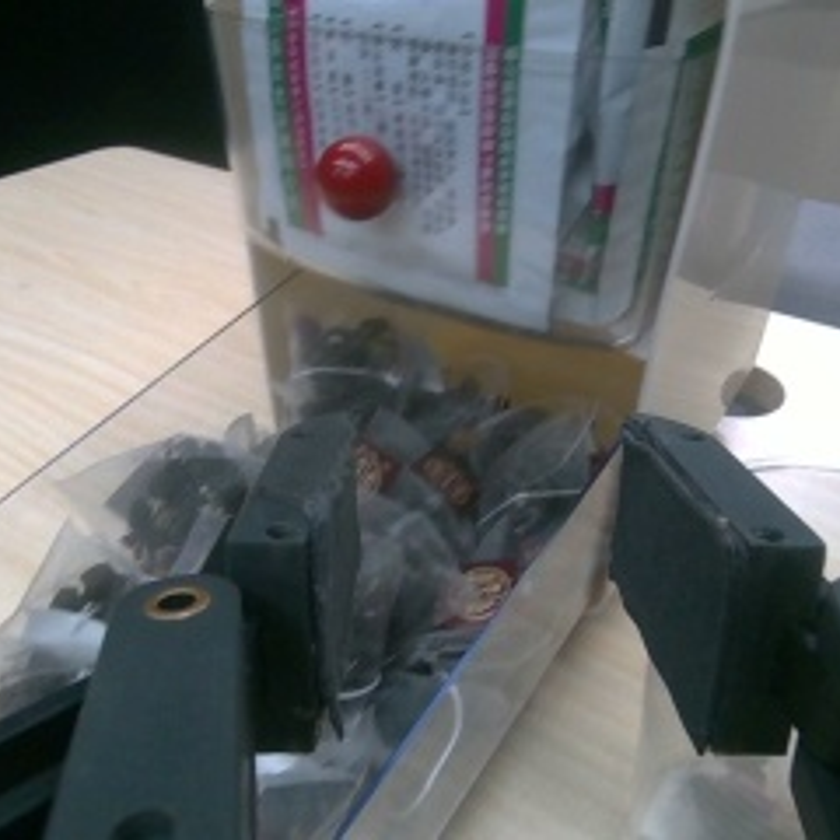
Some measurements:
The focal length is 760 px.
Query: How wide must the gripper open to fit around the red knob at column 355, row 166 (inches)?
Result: 0.7 inches.
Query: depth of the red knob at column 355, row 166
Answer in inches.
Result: 6.1 inches.
